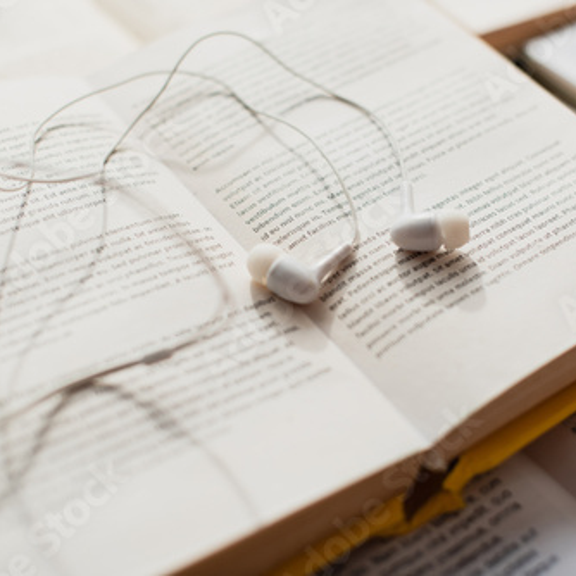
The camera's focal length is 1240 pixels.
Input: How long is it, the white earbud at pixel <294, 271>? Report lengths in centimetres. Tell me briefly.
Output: 2.6 centimetres, roughly.
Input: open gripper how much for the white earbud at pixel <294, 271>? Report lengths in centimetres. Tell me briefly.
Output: Close to 1.2 centimetres.
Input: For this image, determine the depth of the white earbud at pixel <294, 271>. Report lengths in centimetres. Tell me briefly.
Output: Approximately 30.4 centimetres.
